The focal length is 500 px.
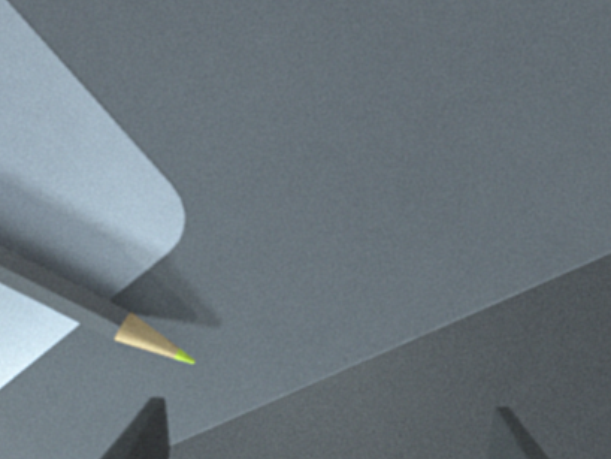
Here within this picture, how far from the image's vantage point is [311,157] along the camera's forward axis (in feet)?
0.412

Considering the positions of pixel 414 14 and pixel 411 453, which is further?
pixel 411 453

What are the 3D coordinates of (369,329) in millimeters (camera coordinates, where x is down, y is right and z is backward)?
(28, 18, -140)

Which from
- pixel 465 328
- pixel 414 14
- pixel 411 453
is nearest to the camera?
pixel 414 14

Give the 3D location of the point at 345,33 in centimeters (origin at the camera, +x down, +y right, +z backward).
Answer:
(-4.6, 1.0, -11.6)

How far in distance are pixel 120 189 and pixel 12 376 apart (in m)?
0.070

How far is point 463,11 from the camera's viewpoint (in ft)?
0.371

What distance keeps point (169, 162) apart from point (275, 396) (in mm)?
75

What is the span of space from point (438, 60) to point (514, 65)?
1.8 cm

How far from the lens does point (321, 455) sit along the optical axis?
1008 millimetres

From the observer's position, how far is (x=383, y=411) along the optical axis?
3.179ft

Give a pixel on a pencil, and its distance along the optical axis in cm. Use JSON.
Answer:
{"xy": [12, 269], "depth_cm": 13.0}

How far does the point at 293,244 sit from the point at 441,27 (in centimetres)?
6.5

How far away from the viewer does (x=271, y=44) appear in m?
0.117

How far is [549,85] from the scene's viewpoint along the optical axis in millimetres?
117

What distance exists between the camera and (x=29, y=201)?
0.435ft

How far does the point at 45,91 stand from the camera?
12.3 cm
